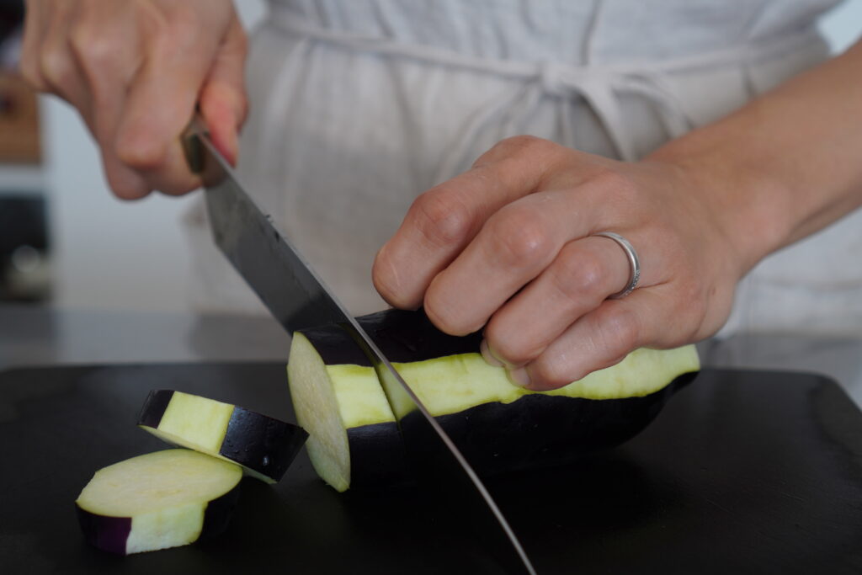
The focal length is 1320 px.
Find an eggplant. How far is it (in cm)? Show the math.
Pixel: (460, 402)
Endpoints: (291, 396), (663, 402)
Size in pixels = √((663 - 291)² + (402 - 396)²) = 372 px
Actual size ≈ 12.5 cm
Depth = focal length · actual size / size in pixels = 1320 · 12.5 / 372 = 44.4 cm
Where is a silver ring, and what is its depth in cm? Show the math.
Pixel: (631, 262)
Endpoints: (618, 234), (631, 291)
Size in pixels = √((631 - 618)² + (291 - 234)²) = 58 px
Actual size ≈ 1.9 cm
Depth = focal length · actual size / size in pixels = 1320 · 1.9 / 58 = 43.2 cm
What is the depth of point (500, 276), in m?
0.406
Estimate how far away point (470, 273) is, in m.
0.407
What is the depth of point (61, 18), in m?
0.578
